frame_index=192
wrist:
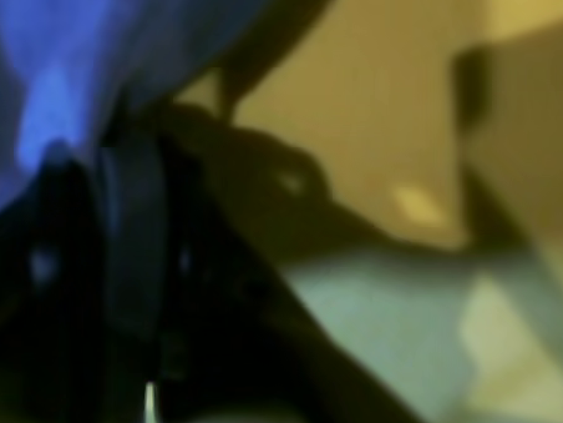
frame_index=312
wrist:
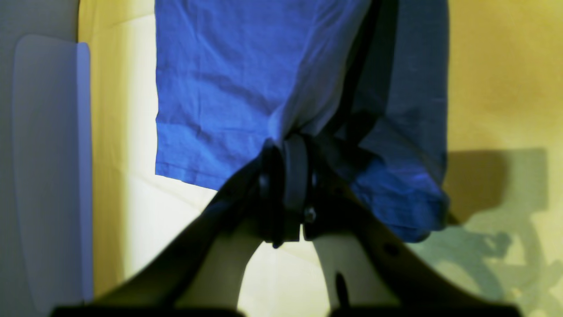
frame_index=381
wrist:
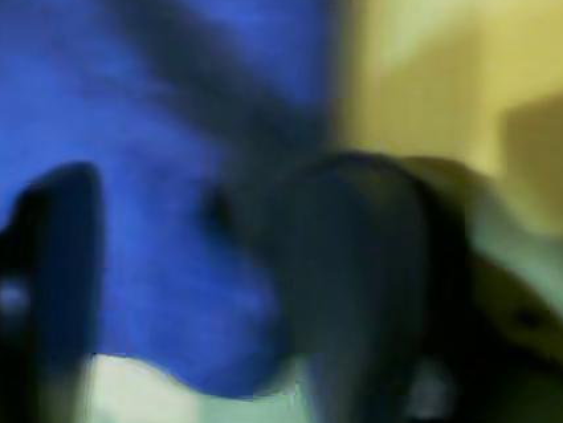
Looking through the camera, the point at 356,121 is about 13.8 centimetres away.
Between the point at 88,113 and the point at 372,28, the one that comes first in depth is the point at 372,28.
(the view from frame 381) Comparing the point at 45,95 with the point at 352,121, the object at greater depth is the point at 45,95.
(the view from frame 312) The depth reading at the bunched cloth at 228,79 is 23.0 centimetres.
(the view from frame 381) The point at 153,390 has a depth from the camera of 16.5 centimetres.
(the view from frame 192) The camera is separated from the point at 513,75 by 11.0 centimetres.
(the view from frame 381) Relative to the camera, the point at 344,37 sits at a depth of 13.5 centimetres.
